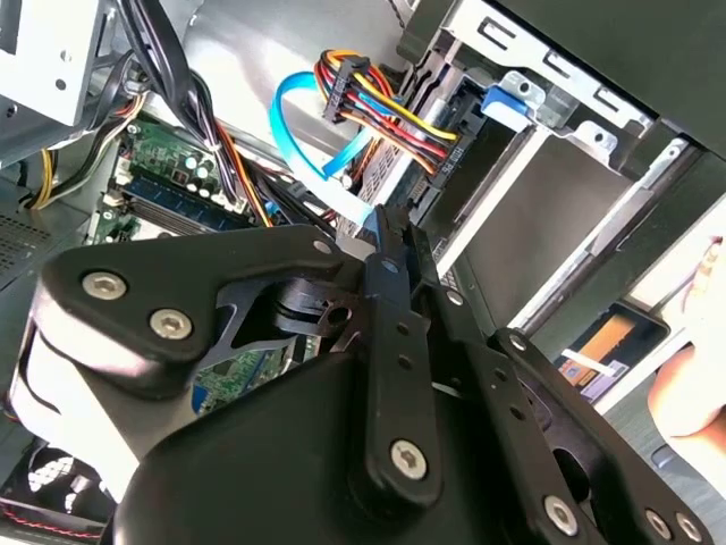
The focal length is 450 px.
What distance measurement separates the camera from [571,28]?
13.5 centimetres

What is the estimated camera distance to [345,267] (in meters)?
0.117

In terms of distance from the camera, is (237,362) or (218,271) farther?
(237,362)

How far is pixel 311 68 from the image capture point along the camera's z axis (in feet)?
0.977

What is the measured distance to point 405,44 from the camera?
139 mm

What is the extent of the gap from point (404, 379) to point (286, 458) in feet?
0.081

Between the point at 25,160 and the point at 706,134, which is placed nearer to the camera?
the point at 706,134

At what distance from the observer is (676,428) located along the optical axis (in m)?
0.566

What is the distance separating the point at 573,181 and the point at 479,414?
0.622 ft

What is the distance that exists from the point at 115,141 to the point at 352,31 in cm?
17.8

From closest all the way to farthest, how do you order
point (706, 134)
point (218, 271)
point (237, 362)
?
point (218, 271)
point (706, 134)
point (237, 362)

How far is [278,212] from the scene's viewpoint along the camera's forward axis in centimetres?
29.9

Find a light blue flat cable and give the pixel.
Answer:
[280, 127]

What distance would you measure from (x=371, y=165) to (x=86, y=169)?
211mm

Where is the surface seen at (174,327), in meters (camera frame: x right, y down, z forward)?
(-0.030, 0.009, 0.071)

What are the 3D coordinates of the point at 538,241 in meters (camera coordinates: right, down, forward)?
(0.097, -0.016, 0.245)

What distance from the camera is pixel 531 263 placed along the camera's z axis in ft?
0.798

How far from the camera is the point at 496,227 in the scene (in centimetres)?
29.9
